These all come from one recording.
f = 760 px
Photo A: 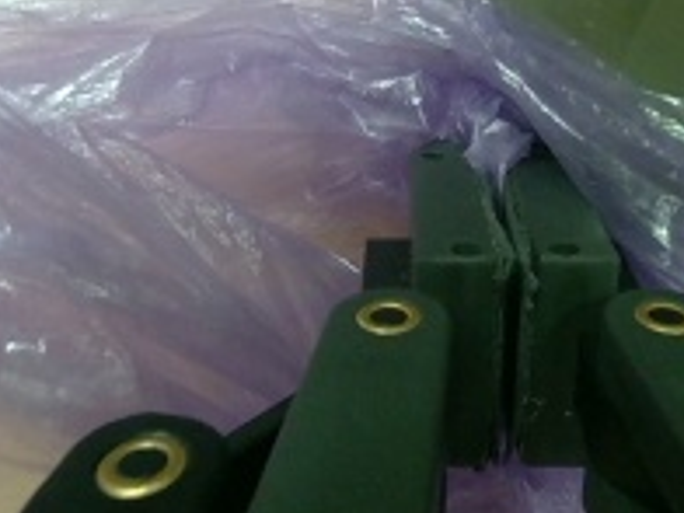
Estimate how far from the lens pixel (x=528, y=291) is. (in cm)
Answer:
Depth: 8.4 cm.
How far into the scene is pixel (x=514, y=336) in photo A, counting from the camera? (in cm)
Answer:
I'd say 9.0 cm.
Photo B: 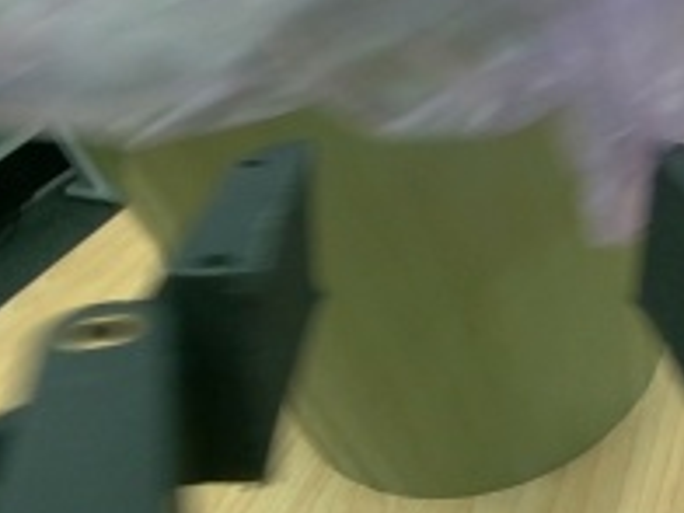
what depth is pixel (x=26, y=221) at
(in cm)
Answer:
The depth is 224.3 cm.
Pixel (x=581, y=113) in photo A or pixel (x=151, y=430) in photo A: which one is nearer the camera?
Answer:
Pixel (x=151, y=430) in photo A, I think.
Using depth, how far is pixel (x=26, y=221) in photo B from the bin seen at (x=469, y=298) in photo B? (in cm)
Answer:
Looks like 223.4 cm.
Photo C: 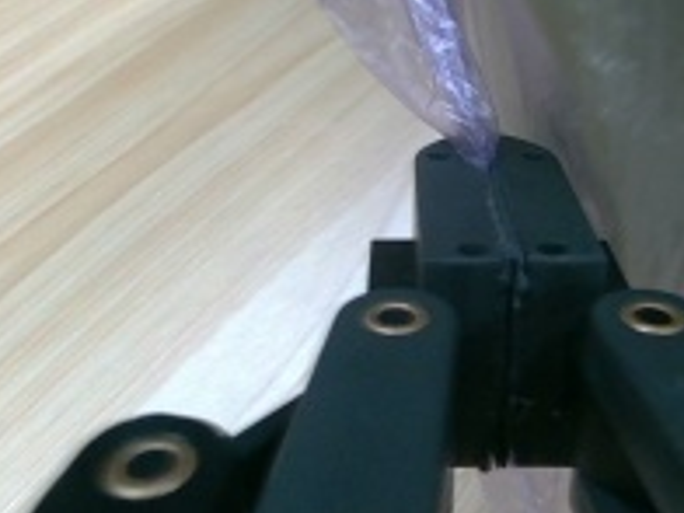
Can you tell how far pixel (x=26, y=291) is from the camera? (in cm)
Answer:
It's 20.6 cm away.
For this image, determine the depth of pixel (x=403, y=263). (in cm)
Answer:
Close to 9.8 cm.
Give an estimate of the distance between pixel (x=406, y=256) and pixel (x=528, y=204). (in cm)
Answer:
1.7 cm or so.
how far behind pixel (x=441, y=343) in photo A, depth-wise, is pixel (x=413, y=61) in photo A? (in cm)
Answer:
I'd say 4.9 cm.
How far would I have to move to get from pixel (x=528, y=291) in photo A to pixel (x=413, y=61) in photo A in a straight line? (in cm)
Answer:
I get 5.2 cm.
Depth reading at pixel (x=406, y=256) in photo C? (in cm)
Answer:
I'd say 9.9 cm.
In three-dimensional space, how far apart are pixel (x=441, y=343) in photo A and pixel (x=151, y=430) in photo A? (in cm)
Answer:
Straight line: 2.6 cm.
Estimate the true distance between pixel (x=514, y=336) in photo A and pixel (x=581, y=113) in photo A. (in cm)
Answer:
About 3.4 cm, straight-line.
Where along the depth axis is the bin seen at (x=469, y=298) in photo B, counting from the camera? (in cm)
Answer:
21.1 cm, roughly.
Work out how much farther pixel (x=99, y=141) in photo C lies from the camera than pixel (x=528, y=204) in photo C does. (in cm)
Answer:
By about 13.6 cm.
